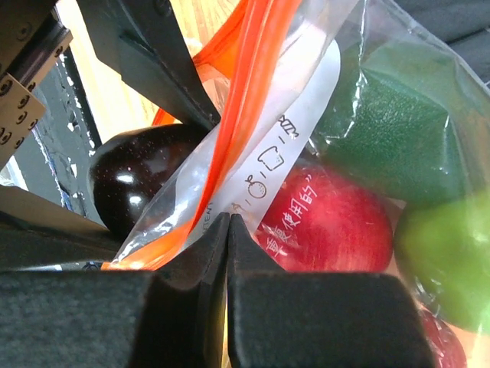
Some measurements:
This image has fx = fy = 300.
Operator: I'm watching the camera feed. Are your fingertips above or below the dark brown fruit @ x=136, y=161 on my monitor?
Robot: In the picture, the fingertips are below the dark brown fruit @ x=136, y=161.
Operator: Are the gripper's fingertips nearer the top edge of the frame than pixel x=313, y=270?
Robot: Yes.
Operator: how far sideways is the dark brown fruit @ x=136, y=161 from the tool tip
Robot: 4 cm to the left, roughly.
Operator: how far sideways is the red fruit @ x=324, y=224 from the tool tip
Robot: 4 cm to the right, roughly.
